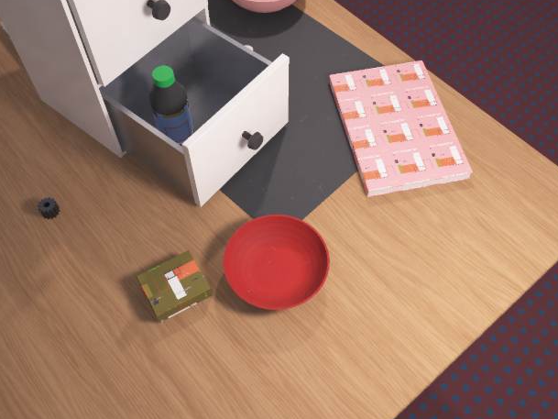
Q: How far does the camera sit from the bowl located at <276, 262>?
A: About 87.6 centimetres.
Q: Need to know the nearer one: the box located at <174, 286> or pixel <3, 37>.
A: The box located at <174, 286> is the nearer one.
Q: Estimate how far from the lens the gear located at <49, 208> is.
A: 90.6 centimetres from the camera.
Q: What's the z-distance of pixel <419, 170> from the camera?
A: I'd say 94.6 centimetres.
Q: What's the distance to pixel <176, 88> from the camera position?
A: Estimated at 88.5 centimetres.
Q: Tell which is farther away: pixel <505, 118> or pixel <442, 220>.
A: Pixel <505, 118>.
